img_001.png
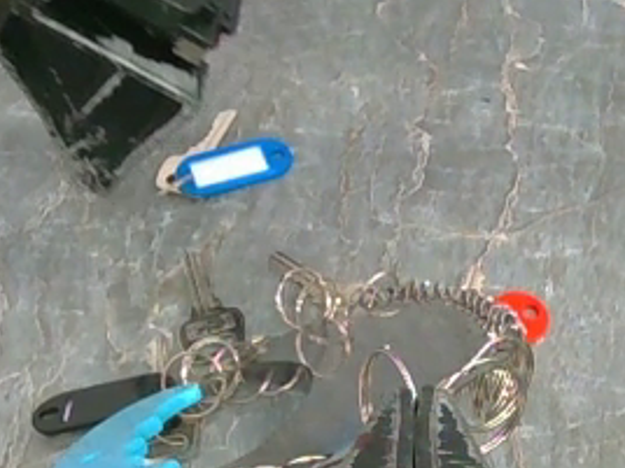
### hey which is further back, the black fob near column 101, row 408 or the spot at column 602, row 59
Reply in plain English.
The spot at column 602, row 59 lies farther out.

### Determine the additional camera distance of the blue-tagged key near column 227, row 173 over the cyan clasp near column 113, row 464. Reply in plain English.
Roughly 3.4 in.

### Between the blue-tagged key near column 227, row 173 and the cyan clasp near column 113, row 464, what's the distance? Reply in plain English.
Just about 5.3 in.

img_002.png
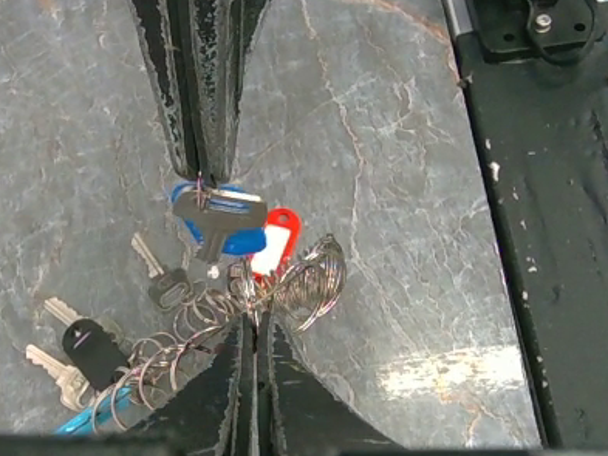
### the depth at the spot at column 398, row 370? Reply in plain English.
Roughly 11.6 in.

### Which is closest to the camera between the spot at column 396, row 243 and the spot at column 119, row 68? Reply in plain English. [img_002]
Looks like the spot at column 396, row 243.

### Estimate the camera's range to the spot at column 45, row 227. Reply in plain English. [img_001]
I'd estimate 14.9 in.

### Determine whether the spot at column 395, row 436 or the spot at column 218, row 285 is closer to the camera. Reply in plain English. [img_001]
The spot at column 395, row 436 is nearer.

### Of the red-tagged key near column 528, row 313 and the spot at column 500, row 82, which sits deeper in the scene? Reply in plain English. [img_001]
The spot at column 500, row 82 is the more distant one.

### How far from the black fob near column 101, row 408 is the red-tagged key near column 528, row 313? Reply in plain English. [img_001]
~6.1 in

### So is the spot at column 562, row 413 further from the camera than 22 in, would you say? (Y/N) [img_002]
N

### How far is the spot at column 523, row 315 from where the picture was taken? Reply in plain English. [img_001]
The camera is 12.9 in from the spot at column 523, row 315.

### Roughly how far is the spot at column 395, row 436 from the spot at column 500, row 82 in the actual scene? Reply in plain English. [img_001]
Best guess: 12.4 in.

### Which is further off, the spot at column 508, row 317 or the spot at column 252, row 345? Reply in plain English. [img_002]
The spot at column 508, row 317 is more distant.

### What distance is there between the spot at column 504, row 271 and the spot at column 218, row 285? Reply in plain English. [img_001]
Close to 4.3 in.

